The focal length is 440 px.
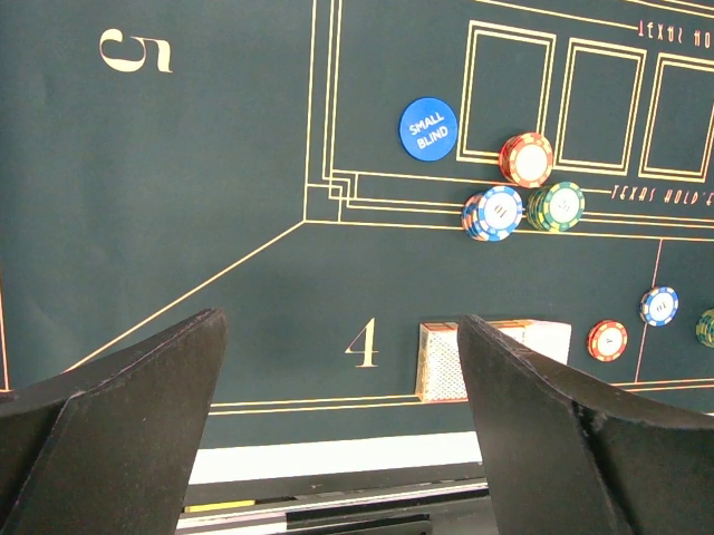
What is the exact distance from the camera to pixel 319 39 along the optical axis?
0.32 m

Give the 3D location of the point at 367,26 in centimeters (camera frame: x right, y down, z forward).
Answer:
(1.0, -18.3, 32.4)

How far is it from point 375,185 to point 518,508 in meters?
0.28

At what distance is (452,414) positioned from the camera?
1.326 ft

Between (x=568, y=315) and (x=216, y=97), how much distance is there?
0.36 meters

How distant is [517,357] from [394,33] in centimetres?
30.2

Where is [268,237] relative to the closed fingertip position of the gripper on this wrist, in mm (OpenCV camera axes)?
(-61, -43, 187)

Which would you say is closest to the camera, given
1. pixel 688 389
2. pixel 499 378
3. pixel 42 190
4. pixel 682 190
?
pixel 499 378

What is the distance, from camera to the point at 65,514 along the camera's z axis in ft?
0.24

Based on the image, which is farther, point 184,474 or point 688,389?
point 688,389

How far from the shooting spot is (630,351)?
43.8cm

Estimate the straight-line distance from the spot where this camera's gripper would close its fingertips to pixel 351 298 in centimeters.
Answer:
21.1

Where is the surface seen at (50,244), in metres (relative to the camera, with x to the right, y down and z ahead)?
(-0.213, -0.019, 0.303)

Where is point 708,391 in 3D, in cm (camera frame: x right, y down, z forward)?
(38.7, 13.0, 47.3)

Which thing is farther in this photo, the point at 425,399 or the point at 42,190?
the point at 425,399

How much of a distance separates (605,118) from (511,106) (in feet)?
0.31

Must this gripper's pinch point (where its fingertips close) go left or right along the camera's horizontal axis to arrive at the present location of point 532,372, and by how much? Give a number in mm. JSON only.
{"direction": "right", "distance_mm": 43}

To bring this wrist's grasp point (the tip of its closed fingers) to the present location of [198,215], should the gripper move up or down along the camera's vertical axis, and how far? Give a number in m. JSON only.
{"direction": "up", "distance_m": 0.059}

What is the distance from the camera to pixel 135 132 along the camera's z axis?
0.30 metres

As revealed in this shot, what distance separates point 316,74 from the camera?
1.057 ft

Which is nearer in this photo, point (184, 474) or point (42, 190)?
point (184, 474)

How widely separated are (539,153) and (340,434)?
0.29m

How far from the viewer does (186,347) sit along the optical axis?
0.12 meters

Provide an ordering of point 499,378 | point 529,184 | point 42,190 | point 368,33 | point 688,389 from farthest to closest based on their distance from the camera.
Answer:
1. point 688,389
2. point 529,184
3. point 368,33
4. point 42,190
5. point 499,378

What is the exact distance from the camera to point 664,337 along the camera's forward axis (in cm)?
44.4

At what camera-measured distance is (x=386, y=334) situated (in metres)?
0.37

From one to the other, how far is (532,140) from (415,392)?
0.23 m
